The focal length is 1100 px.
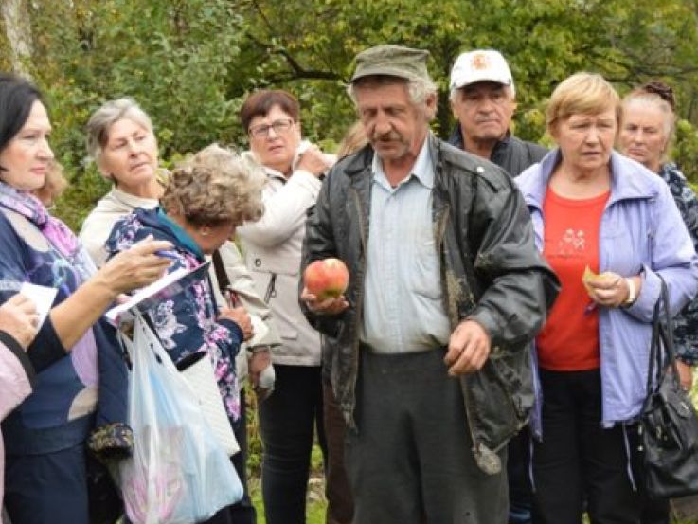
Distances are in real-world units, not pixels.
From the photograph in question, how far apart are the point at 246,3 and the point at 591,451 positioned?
12301mm

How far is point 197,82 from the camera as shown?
8.53m

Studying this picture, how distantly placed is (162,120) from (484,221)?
5542 millimetres

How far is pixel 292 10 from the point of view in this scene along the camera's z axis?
17557 millimetres

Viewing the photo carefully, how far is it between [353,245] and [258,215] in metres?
0.38

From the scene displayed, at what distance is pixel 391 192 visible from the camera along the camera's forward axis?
364cm

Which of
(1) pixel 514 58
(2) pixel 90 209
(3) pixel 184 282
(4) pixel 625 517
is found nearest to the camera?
(3) pixel 184 282

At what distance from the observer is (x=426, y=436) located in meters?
3.58

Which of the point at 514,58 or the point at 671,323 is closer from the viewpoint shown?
the point at 671,323

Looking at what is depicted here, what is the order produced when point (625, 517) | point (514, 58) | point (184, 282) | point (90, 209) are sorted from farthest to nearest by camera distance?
point (514, 58) → point (90, 209) → point (625, 517) → point (184, 282)

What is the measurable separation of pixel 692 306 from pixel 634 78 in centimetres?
1552

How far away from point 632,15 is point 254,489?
50.5ft

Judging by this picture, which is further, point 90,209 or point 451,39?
point 451,39

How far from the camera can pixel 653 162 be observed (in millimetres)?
4467

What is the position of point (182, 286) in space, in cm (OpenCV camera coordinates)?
(-51, 8, 335)

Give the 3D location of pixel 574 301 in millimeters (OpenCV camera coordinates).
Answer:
(803, 142, 3892)

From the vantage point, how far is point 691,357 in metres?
4.26

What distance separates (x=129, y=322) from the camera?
10.7 ft

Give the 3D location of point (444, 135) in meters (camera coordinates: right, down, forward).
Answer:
(1.25, -1.65, 14.37)

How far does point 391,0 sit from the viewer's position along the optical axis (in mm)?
16093

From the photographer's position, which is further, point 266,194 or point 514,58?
point 514,58

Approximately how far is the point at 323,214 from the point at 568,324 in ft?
3.15

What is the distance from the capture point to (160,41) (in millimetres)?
8581
